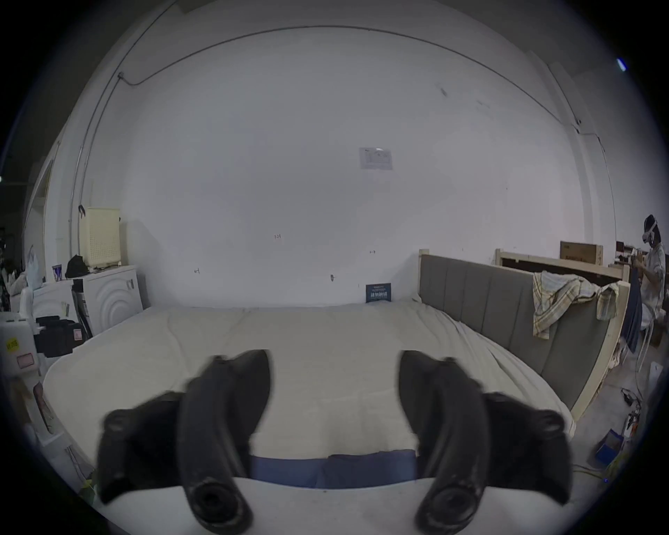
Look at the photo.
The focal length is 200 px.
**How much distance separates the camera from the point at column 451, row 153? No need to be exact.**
1215mm.

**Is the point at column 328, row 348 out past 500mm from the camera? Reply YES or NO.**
YES.

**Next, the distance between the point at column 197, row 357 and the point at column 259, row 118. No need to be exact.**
1501mm.

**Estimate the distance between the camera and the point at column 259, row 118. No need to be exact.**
1089mm.

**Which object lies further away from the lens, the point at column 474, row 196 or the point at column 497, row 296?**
The point at column 474, row 196.

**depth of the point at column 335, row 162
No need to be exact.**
1182mm.

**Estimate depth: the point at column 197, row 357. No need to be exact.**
589mm.

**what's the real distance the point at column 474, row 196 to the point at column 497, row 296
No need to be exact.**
1142mm.

